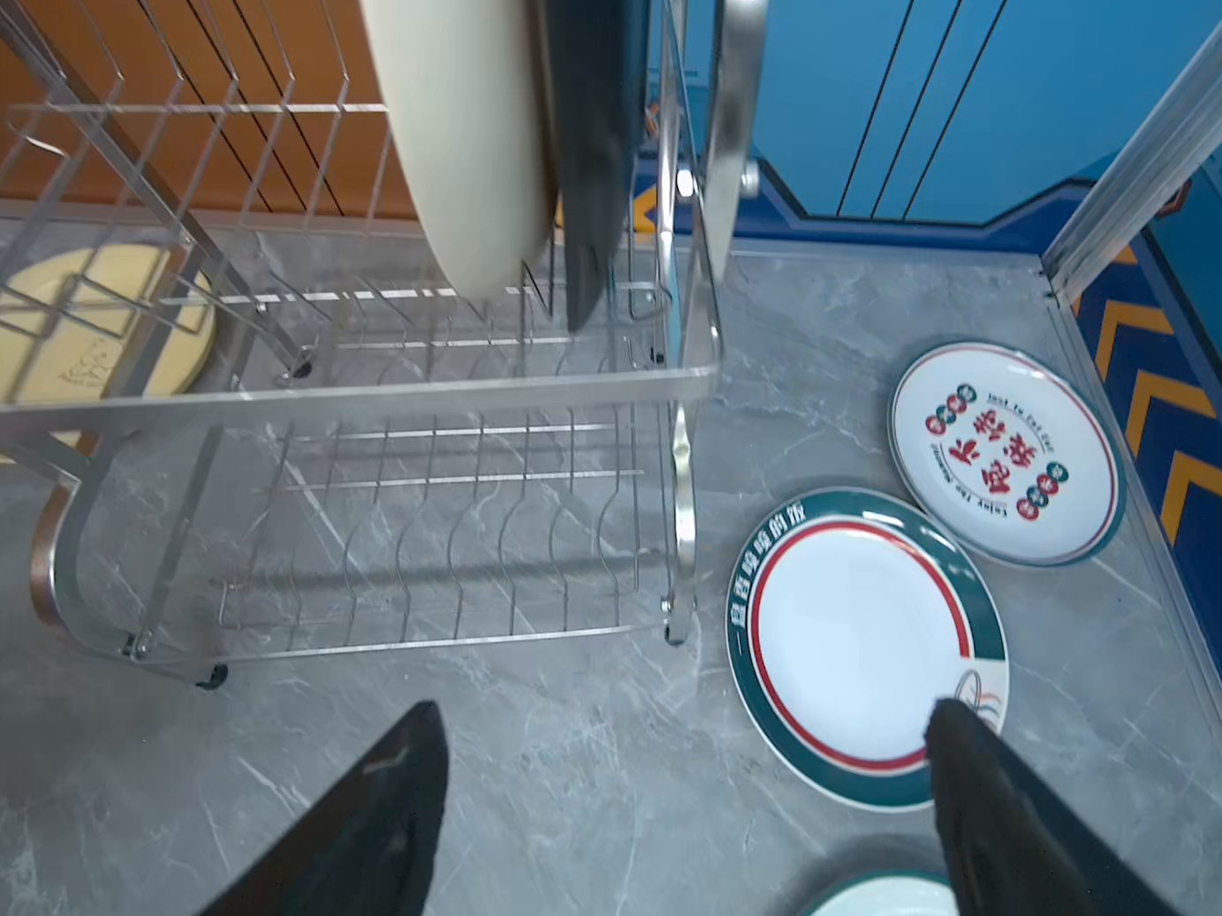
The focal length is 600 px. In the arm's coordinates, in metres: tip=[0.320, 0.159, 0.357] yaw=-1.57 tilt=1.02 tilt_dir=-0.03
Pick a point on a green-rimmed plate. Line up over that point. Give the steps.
Green-rimmed plate: pixel (851, 639)
Spot straight below the gripper: (657, 770)
Offset right in the picture ~ 0.141 m
Offset up in the picture ~ 0.076 m
Picture right, in the arm's axes = (cos(yaw), sin(yaw)) = (cos(-1.57), sin(-1.57)) = (0.001, -1.000)
Picture up, in the arm's axes = (-sin(yaw), cos(yaw)) = (1.000, 0.001)
Move = offset right * picture right + offset up * picture up = 0.141 * (0.001, -1.000) + 0.076 * (1.000, 0.001) = (0.076, -0.141) m
New position = tip + move = (0.320, 0.159) + (0.076, -0.141) = (0.396, 0.018) m
Distance to move = sqrt(0.076**2 + (-0.141)**2) = 0.160 m
Lined up already (within 0.02 m)? 0.160 >= 0.02, so no
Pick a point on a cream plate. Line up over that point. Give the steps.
Cream plate: pixel (456, 87)
Spot straight below the gripper: (657, 770)
Offset right in the picture ~ -0.048 m
Offset up in the picture ~ 0.110 m
Picture right, in the arm's axes = (cos(yaw), sin(yaw)) = (cos(-1.57), sin(-1.57)) = (0.001, -1.000)
Picture up, in the arm's axes = (-sin(yaw), cos(yaw)) = (1.000, 0.001)
Move = offset right * picture right + offset up * picture up = -0.048 * (0.001, -1.000) + 0.110 * (1.000, 0.001) = (0.110, 0.048) m
New position = tip + move = (0.320, 0.159) + (0.110, 0.048) = (0.430, 0.207) m
Distance to move = sqrt(0.110**2 + 0.048**2) = 0.120 m
Lined up already (within 0.02 m)? 0.120 >= 0.02, so no
